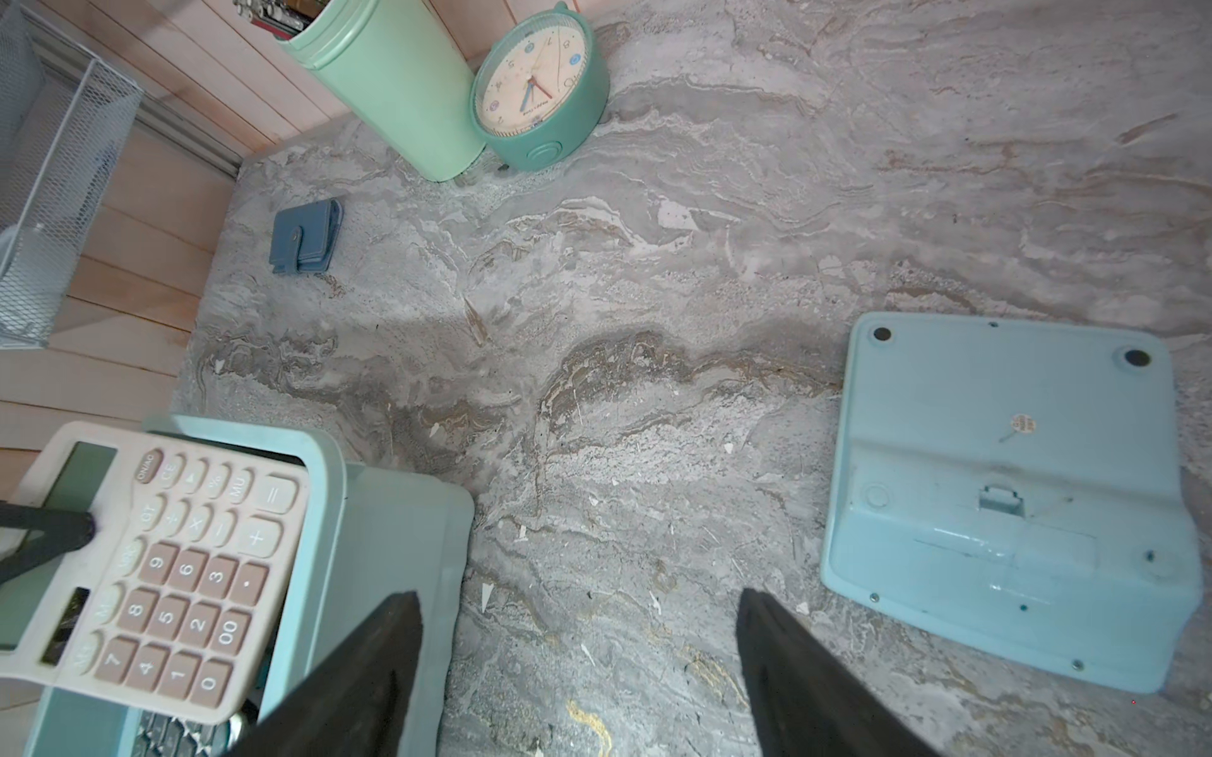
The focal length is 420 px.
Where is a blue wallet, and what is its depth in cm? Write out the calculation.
Location: (304, 236)
Opposite edges: (300, 274), (310, 202)
Span in pixels = √((310 − 300)² + (274 − 202)²) = 73 px
Physical span ≈ 8.3 cm
Depth = focal length × physical span / span in pixels = 420 × 8.3 / 73 = 47.8 cm
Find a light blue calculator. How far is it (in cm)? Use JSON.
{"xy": [1004, 497], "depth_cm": 18.5}
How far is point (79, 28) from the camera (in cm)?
51.8
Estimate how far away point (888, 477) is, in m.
0.20
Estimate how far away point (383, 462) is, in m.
0.38
